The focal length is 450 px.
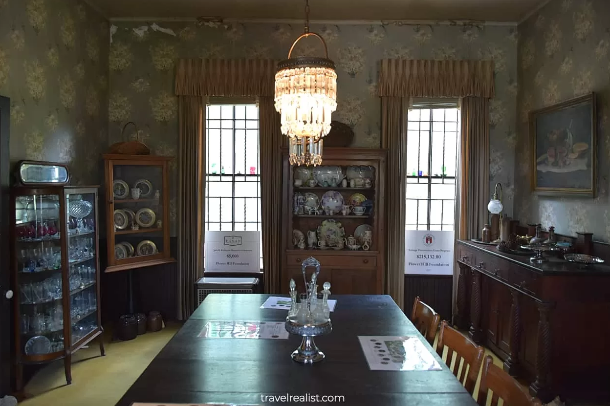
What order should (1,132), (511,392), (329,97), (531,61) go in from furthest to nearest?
(531,61) > (1,132) > (329,97) > (511,392)

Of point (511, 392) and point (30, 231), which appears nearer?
point (511, 392)

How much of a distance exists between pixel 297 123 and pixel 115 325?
3417mm

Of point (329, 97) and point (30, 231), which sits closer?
point (329, 97)

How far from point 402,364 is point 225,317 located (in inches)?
44.7

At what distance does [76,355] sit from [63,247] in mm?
1174

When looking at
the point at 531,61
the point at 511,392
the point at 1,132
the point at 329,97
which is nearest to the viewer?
the point at 511,392

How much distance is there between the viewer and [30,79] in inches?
140

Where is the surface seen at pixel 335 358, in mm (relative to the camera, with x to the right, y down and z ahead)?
(141, 719, 2076)

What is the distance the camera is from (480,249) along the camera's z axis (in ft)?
13.6

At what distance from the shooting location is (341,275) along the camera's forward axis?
15.2 feet

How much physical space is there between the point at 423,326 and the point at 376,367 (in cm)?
83

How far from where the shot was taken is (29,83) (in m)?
3.55

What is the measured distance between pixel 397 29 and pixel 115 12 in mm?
3027

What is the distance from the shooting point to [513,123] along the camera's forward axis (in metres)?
4.92

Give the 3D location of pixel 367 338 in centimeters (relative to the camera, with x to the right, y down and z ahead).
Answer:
(33, 71, 235)

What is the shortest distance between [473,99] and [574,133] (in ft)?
4.19

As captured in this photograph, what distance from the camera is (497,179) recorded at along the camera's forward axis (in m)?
4.94

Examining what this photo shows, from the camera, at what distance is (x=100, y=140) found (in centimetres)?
477

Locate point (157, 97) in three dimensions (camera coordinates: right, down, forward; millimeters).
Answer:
(-1619, -1155, 4921)

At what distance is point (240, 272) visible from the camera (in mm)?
5063

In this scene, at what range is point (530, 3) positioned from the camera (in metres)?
4.37
